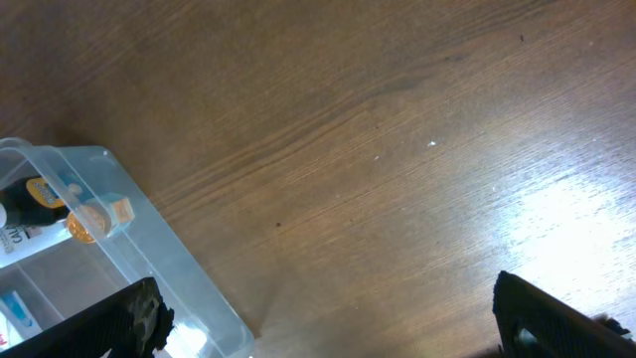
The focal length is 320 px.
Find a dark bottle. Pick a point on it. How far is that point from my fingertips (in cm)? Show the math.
Where the fingertips would meet: at (314, 296), depth ≈ 9.5 cm
Dark bottle: at (32, 205), depth ≈ 30.5 cm
Forward = object depth − fingertip depth = 30.5 − 9.5 = 21.0 cm
Right of the fingertips ≈ -27.0 cm
Down from the fingertips ≈ -0.9 cm
Straight-line distance = √(forward² + right² + down²) = √(21.0² + (-27.0)² + (-0.9)²) = 34.2 cm
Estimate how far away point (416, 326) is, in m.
0.364
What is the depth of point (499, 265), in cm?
34.1
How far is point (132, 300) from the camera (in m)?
0.076
